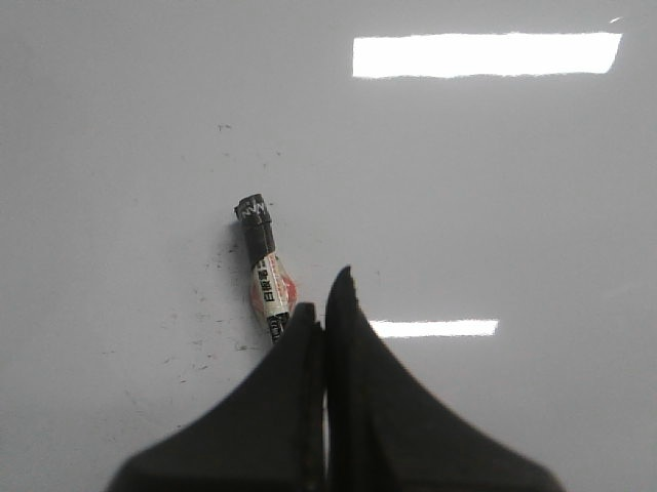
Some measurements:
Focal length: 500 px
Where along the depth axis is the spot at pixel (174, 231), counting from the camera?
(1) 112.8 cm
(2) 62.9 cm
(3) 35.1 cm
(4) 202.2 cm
(3) 35.1 cm
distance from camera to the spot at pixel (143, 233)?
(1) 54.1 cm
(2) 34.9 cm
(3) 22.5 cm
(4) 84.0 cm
(2) 34.9 cm
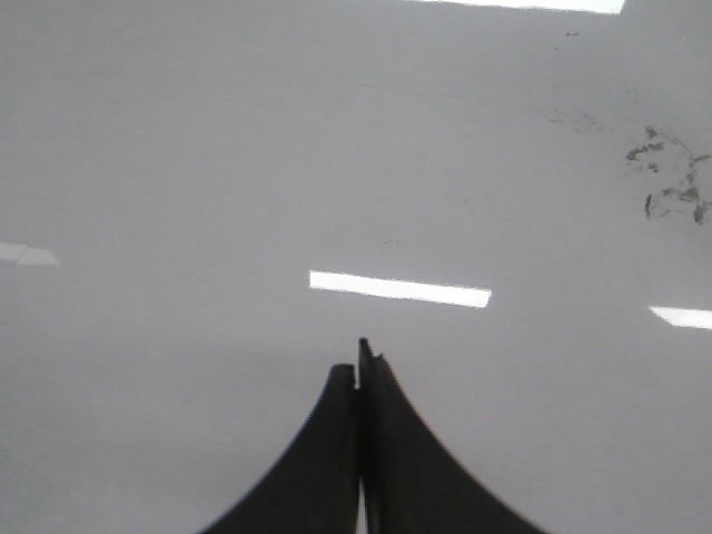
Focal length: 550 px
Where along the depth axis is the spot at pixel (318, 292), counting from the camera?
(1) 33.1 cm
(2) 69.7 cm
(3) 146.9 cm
(1) 33.1 cm
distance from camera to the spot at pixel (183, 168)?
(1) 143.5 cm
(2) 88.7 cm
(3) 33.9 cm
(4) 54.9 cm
(3) 33.9 cm
